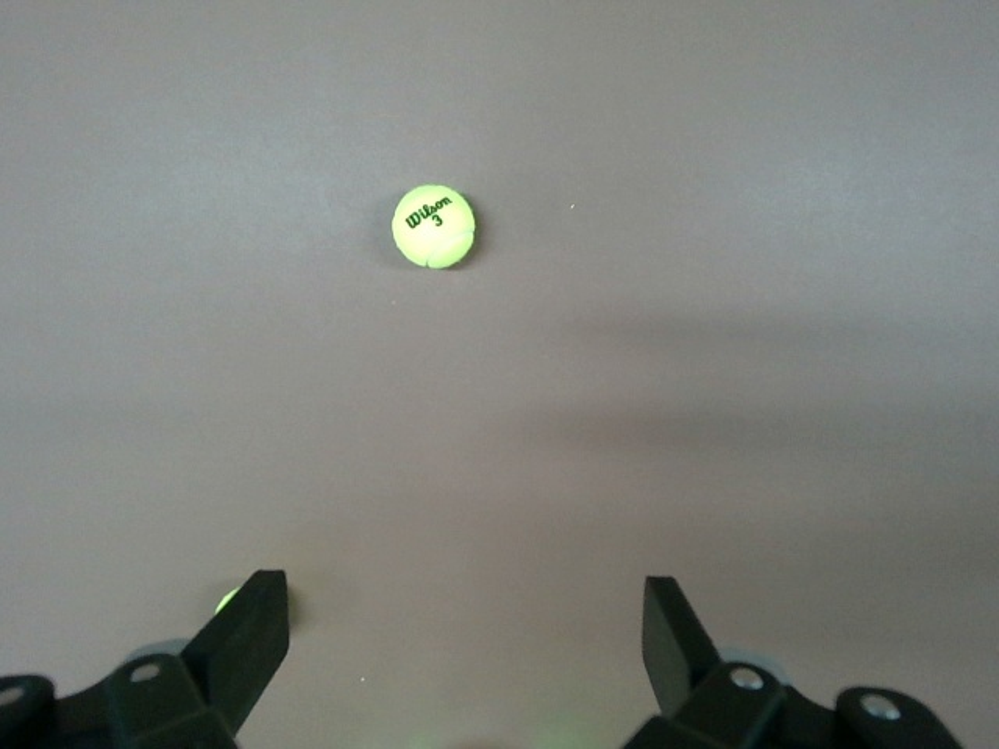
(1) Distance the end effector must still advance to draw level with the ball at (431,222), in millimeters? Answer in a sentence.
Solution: The along-axis distance from the fingertips to the ball at (431,222) works out to 335 mm.
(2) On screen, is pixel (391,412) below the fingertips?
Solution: Nope.
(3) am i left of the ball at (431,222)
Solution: nope
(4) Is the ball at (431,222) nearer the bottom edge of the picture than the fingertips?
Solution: Nope.
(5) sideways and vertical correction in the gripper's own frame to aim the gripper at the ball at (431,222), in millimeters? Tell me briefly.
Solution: It's 49 mm to the left and 161 mm up.
